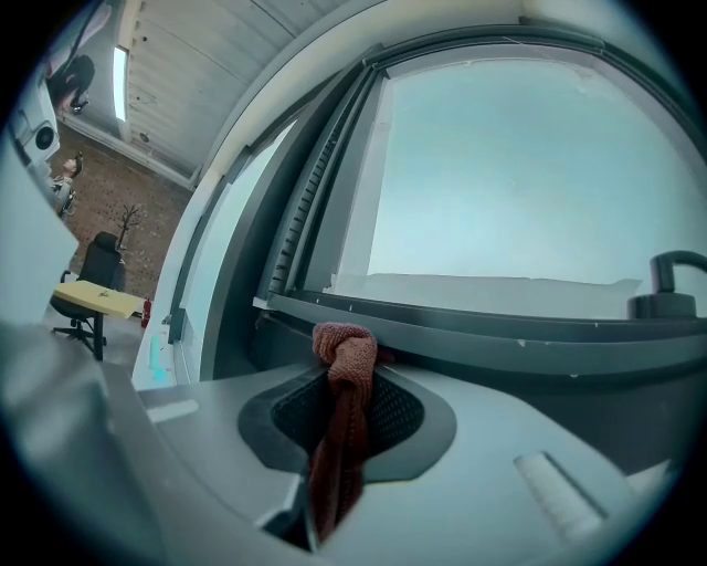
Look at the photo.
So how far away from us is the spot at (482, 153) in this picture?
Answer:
approximately 0.160 m
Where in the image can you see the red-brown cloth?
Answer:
(337, 432)
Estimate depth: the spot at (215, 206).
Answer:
approximately 1.285 m
